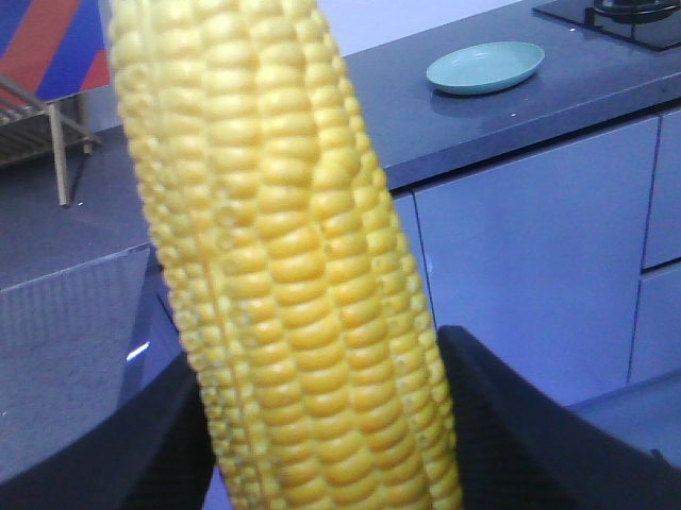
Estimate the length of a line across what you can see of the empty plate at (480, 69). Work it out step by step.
Real size ≈ 20.4 cm
Edges: (426, 77), (543, 60)
Apparent size = √((543 − 426)² + (77 − 60)²) = 118 px
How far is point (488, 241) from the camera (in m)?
0.93
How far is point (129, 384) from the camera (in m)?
0.59
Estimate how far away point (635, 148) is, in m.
0.85
